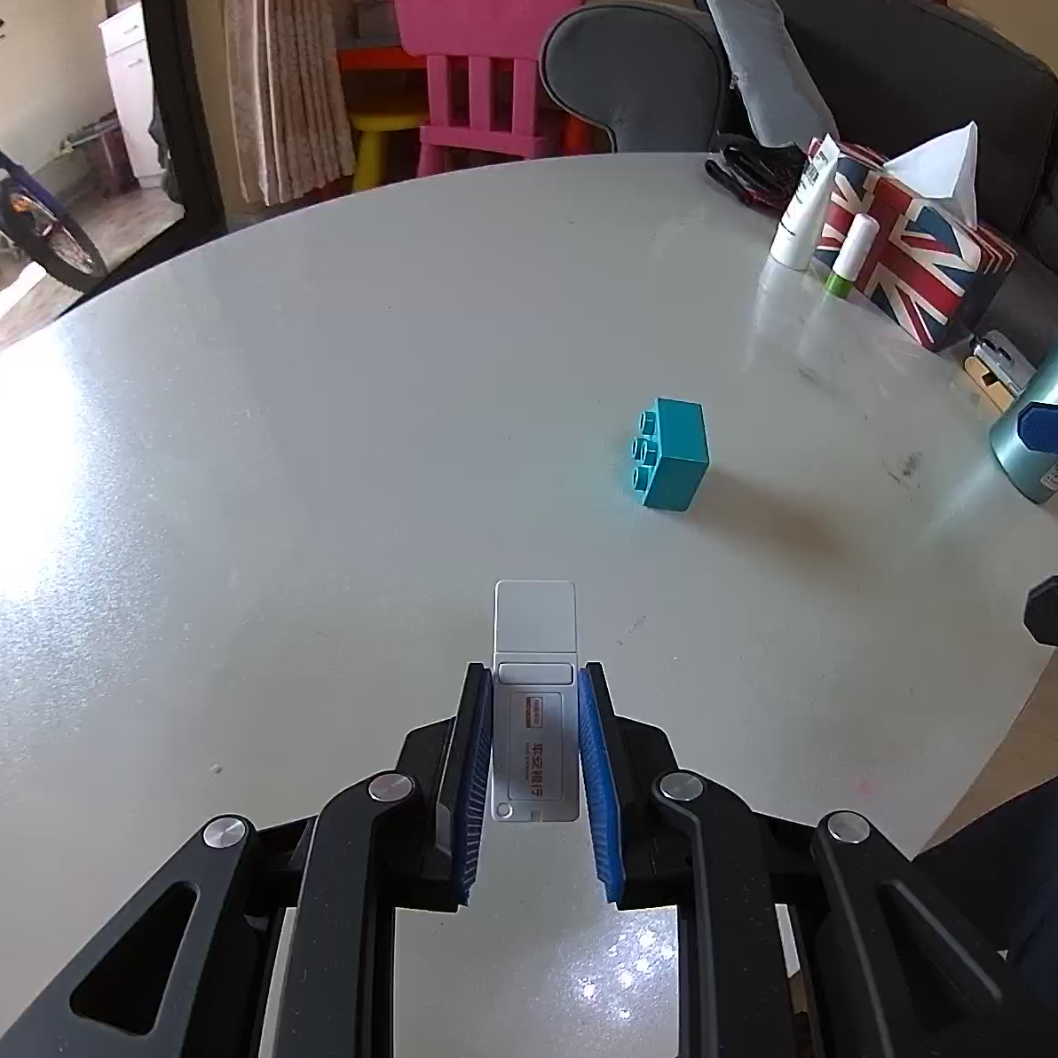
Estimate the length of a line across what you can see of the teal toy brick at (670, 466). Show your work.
Real size ≈ 4.4 cm
Edges: (670, 399), (670, 510)
Apparent size = 510 − 399 = 111 px
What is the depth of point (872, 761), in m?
0.17
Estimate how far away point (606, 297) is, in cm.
28.9
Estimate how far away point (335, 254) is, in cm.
30.4
